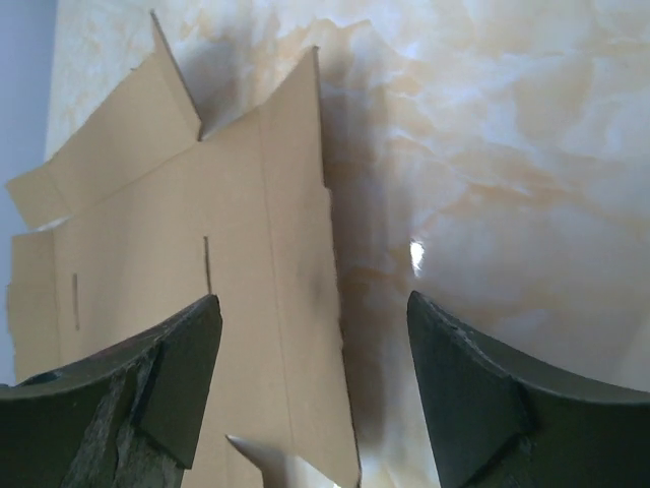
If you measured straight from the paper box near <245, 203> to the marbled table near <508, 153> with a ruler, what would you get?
roughly 13.9 cm
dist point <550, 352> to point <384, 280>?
I get 6.3 cm.
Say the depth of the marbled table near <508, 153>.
12.8 cm or so.
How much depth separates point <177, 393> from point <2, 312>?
by 45.6 cm
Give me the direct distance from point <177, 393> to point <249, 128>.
approx 15.6 cm
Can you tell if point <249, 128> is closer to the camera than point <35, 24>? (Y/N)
Y.
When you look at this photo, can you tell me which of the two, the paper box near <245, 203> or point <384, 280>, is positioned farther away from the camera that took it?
That's the paper box near <245, 203>.
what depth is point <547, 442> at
I'd say 6.0 cm.
